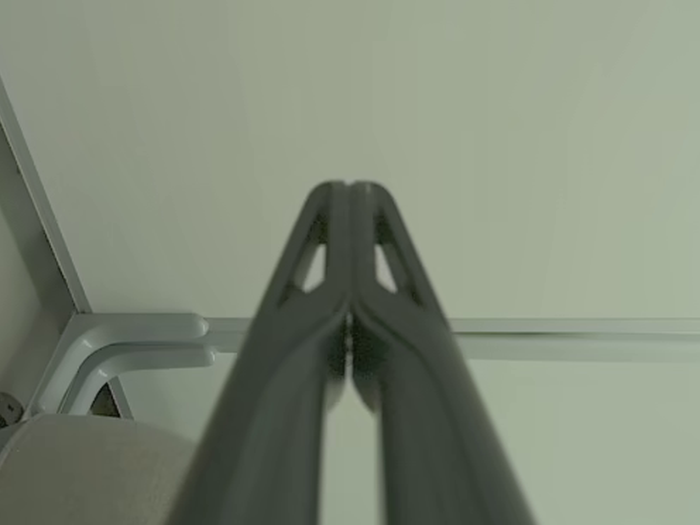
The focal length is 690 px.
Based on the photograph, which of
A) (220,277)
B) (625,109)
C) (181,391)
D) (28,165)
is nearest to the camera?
(625,109)

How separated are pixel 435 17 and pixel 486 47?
2.29 inches

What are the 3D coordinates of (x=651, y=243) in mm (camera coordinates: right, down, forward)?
(341, -23, 791)

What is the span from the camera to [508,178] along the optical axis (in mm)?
746

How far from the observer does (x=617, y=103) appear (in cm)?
67.5

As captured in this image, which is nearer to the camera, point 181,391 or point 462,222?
point 462,222

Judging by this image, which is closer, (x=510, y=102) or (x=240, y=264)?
(x=510, y=102)

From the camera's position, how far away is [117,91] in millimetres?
696

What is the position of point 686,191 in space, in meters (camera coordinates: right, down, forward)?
(0.360, -0.077, 0.739)

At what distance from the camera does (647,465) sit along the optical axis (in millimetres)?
1026

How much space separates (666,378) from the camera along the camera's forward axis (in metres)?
0.91

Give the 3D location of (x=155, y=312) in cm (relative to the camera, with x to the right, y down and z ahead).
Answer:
(-25.4, 6.4, 91.3)

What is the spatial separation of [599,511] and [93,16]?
995 mm

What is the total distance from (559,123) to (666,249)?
0.712 ft

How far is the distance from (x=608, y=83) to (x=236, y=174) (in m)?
0.40

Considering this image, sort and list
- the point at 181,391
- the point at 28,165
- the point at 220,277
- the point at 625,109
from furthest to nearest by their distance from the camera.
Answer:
1. the point at 181,391
2. the point at 220,277
3. the point at 28,165
4. the point at 625,109

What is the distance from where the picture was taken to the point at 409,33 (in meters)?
0.64

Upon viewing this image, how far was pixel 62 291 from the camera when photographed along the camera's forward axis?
38.99 inches

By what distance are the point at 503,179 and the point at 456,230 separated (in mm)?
84

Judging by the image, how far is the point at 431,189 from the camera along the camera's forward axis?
29.91 inches

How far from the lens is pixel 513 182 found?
2.455 feet

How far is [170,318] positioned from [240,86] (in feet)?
1.19

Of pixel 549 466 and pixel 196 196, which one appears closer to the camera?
pixel 196 196
